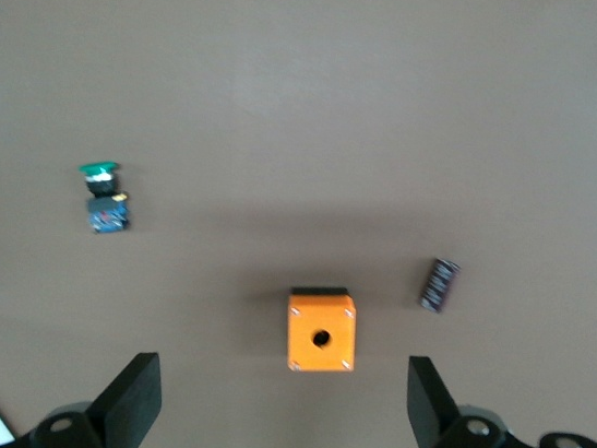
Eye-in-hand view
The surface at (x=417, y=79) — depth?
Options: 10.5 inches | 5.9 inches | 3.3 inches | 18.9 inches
18.9 inches

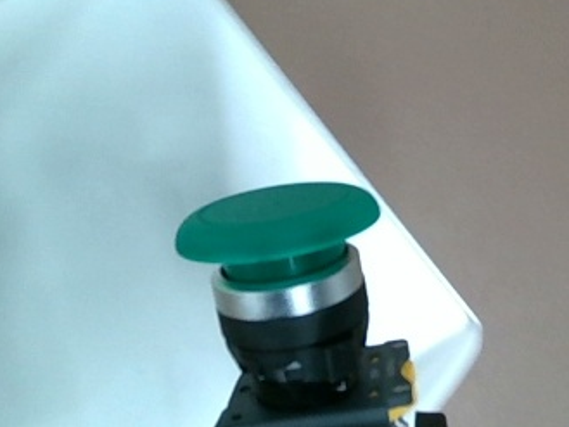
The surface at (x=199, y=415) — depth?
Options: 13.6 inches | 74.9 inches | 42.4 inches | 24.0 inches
13.6 inches

